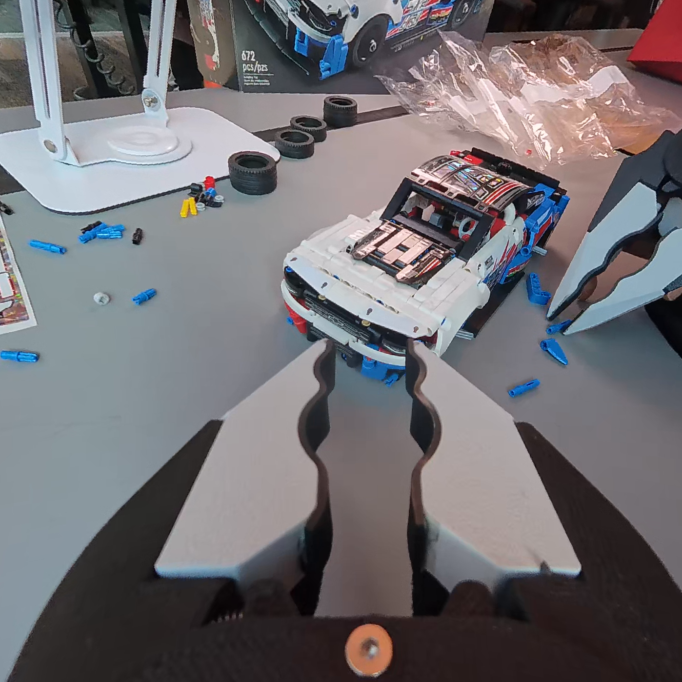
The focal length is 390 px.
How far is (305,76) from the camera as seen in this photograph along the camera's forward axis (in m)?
0.60

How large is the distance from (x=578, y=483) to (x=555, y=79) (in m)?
0.70

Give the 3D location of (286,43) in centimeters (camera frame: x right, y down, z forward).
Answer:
(-6.6, -37.9, 56.5)

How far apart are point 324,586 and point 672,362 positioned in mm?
295

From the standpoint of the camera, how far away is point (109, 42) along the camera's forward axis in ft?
9.15

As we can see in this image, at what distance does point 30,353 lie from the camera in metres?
0.23

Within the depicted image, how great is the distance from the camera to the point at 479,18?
626 millimetres

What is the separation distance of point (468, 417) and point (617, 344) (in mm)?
265

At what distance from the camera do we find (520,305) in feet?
1.01

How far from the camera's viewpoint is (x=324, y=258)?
250 millimetres

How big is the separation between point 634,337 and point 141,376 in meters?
0.35

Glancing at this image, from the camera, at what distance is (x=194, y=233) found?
1.111 feet

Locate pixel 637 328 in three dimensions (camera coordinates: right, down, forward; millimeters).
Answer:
(239, -8, 300)

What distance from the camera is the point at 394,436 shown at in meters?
0.21

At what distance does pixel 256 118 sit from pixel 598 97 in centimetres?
46.6

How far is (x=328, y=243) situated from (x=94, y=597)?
0.23 m

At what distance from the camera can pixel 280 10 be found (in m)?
0.54

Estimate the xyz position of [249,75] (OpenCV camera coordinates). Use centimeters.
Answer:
(-11.6, -34.4, 57.6)
